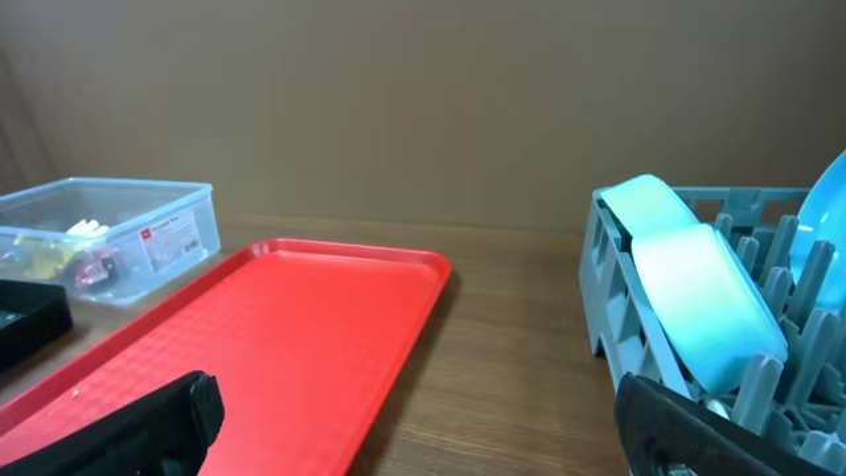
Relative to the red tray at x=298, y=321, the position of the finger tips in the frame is lower.
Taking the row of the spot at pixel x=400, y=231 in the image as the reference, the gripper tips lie below it.
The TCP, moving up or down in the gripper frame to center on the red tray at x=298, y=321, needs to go 0.20 m down.
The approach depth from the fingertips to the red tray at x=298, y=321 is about 0.30 m.
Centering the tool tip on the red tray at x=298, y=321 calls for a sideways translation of 0.13 m to the left.
